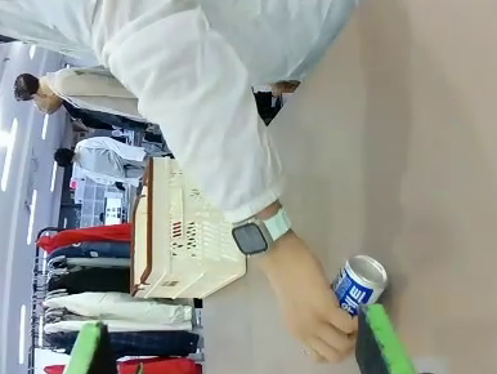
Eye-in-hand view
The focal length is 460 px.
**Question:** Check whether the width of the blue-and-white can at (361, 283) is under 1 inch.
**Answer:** nope

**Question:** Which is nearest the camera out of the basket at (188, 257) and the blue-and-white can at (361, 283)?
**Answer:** Pretty sure it's the blue-and-white can.

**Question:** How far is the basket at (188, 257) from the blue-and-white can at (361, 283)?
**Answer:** Around 50.2 centimetres.

